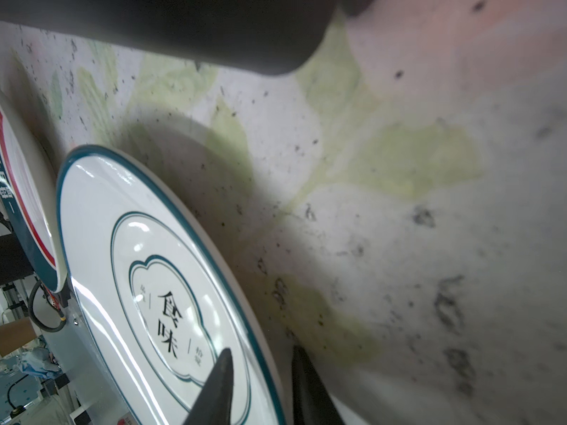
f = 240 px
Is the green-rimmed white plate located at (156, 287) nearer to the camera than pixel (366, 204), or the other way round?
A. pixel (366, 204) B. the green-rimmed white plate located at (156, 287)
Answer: A
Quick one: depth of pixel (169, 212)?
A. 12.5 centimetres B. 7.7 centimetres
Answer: B
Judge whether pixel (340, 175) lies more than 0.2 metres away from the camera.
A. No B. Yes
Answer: A
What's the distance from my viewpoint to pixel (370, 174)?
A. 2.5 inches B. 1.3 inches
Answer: A
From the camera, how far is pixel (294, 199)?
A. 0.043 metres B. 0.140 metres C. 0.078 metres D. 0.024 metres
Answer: C
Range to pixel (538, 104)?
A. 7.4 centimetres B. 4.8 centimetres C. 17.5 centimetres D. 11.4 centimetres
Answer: B
